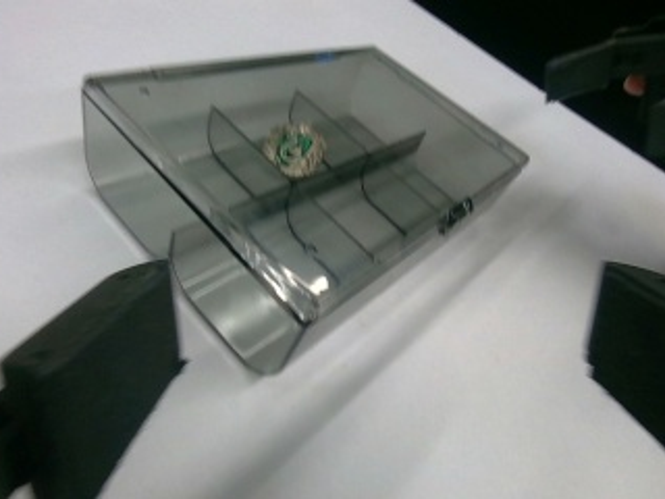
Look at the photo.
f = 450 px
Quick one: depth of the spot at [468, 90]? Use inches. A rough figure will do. 17
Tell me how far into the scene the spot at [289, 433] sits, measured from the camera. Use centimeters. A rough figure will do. 16
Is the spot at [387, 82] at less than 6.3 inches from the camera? No
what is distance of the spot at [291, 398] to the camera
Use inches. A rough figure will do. 7
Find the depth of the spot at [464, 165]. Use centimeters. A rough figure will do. 27
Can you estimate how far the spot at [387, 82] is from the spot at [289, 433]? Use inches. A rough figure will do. 9
